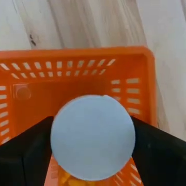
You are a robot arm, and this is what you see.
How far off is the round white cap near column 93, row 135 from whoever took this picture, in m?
0.084 metres
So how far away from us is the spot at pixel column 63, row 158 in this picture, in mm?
82 millimetres
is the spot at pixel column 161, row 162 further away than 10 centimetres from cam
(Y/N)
N
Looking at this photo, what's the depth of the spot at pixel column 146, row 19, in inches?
6.4 inches
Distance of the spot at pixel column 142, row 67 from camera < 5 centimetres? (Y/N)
N
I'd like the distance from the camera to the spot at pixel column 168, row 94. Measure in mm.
170 millimetres
